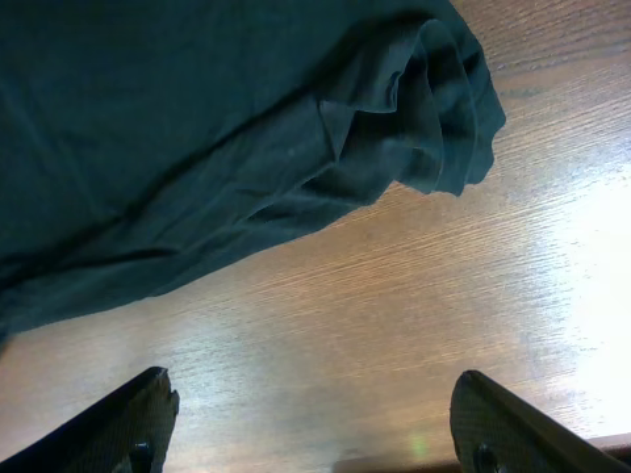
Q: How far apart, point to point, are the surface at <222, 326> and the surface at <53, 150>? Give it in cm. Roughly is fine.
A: 20 cm
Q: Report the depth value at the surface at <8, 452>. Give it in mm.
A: 525 mm
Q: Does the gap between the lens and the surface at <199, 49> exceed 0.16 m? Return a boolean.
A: True
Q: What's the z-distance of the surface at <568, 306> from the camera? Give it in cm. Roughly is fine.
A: 31 cm
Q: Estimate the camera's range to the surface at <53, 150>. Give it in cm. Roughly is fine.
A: 32 cm
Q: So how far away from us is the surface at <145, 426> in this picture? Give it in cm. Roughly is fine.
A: 8 cm
